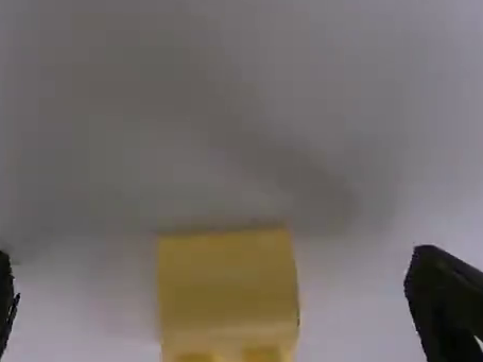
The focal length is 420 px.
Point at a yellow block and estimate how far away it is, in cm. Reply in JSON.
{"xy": [227, 285], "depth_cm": 9.5}
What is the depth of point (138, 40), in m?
0.072
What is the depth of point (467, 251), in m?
0.118
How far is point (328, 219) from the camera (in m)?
0.103
